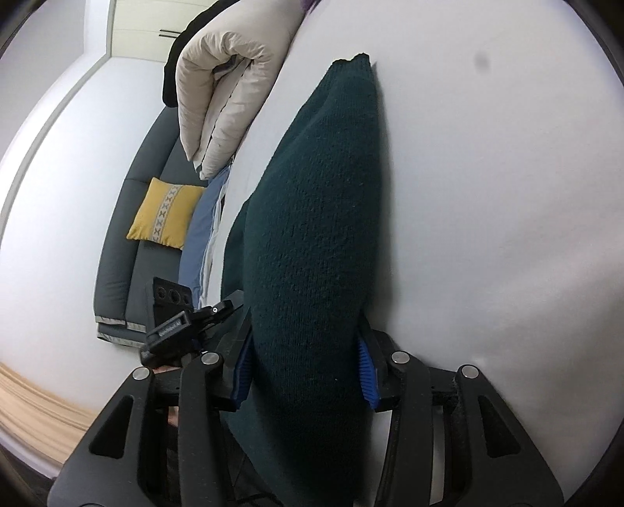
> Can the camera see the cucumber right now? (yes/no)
no
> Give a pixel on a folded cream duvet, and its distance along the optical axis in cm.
x=230, y=85, 69.8 centimeters
